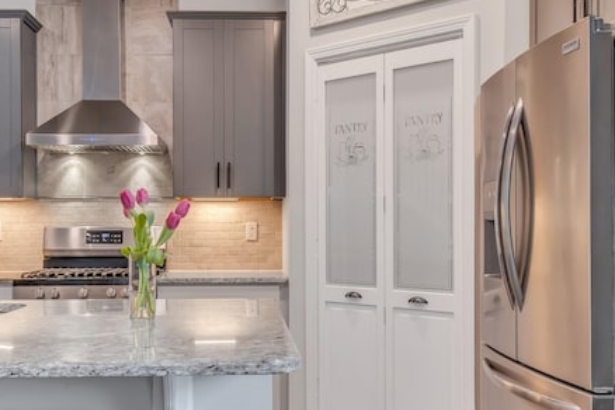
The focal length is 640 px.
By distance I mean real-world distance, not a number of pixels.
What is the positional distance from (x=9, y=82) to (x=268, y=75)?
1.59m

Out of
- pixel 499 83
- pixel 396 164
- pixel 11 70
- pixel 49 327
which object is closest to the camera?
pixel 49 327

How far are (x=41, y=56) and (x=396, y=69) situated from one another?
239cm

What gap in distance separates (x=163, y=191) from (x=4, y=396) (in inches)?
108

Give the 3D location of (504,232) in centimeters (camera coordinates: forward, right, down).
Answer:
(219, 65, 9)

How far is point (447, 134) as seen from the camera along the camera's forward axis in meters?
3.11

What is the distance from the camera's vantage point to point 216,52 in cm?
393

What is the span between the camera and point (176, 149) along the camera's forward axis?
3.91 m

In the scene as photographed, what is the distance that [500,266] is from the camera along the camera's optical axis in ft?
7.47

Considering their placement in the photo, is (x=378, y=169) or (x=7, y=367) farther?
(x=378, y=169)

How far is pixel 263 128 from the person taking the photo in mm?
3941

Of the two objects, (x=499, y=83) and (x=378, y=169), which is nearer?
(x=499, y=83)

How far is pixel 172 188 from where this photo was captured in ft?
13.7

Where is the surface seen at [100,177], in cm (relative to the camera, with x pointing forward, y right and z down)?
(419, -137, -18)

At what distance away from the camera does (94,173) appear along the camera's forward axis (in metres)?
4.18

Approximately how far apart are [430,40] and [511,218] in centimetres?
120

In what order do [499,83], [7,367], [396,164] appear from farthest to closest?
[396,164], [499,83], [7,367]

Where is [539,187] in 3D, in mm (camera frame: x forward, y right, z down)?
(2116, 738, -54)

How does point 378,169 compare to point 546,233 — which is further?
point 378,169

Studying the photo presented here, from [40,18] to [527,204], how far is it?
135 inches

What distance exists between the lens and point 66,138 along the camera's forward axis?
3679 millimetres

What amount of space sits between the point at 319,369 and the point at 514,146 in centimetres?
174

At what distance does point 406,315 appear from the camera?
316cm
